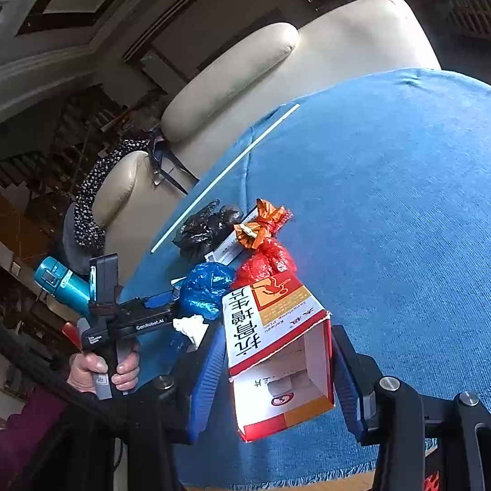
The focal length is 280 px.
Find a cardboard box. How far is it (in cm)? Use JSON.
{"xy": [276, 323], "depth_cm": 10.9}
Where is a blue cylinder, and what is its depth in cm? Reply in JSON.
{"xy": [53, 276], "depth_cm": 39.7}
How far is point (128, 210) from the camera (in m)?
0.990
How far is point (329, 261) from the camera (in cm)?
27.2
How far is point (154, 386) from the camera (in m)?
0.074
